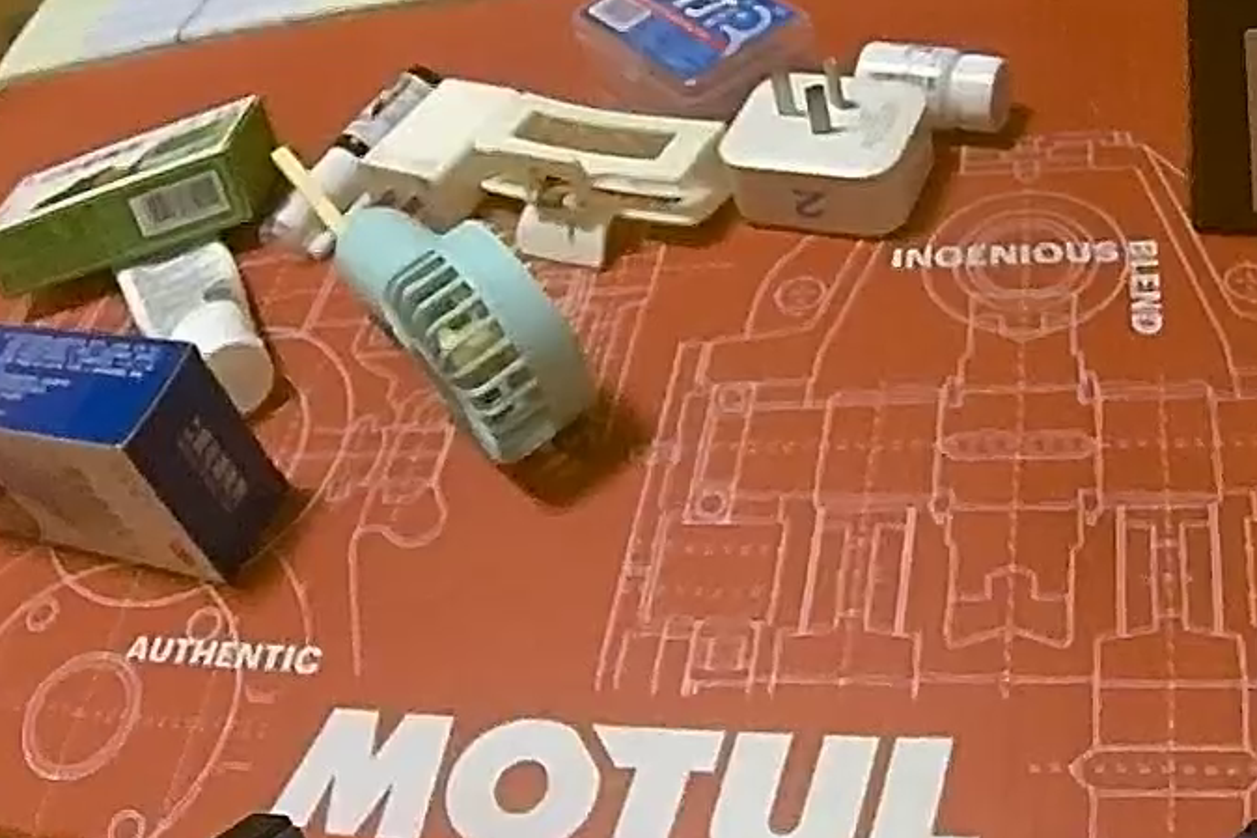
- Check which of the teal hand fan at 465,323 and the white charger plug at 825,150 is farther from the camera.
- The white charger plug.
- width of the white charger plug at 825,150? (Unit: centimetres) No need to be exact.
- Approximately 6 centimetres.
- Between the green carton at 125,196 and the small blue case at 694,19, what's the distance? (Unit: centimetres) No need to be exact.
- About 22 centimetres.
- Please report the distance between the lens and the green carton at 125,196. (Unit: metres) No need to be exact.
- Estimated at 0.46 metres.
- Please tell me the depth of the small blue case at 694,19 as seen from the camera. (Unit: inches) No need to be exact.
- Roughly 18 inches from the viewpoint.
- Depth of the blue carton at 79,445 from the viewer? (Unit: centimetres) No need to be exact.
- The blue carton at 79,445 sits about 34 centimetres away.
